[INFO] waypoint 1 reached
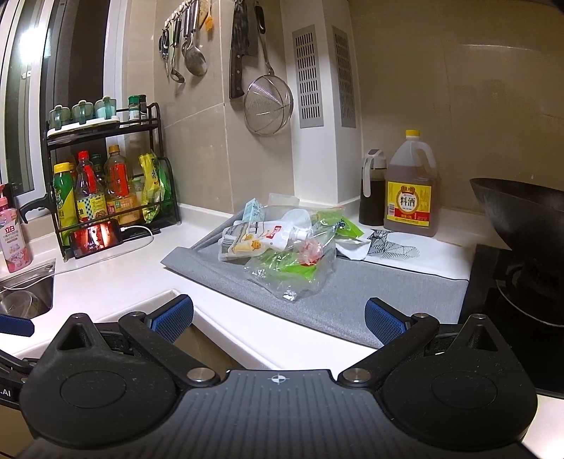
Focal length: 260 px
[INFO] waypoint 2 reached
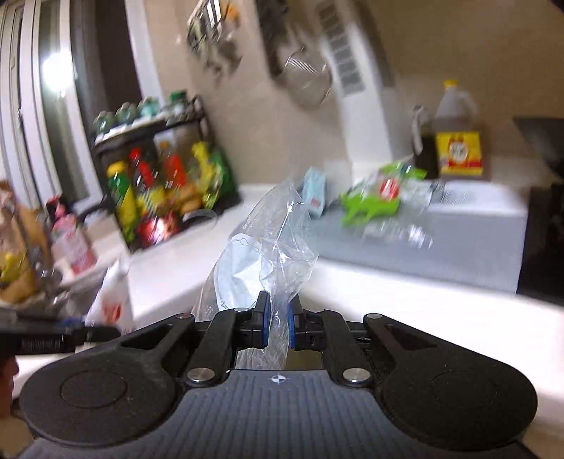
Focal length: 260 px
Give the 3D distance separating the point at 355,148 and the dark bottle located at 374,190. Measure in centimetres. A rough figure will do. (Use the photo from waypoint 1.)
14 cm.
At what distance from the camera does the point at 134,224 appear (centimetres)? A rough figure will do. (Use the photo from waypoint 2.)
70 cm.
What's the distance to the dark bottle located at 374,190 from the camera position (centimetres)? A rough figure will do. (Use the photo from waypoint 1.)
61 cm.
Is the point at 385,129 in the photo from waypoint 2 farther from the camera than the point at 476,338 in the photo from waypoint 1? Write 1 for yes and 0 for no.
1
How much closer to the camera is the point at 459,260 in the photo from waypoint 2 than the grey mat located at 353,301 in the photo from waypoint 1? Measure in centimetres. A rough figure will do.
8 cm.
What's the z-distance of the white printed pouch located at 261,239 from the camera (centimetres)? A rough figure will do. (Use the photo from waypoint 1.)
41 cm.
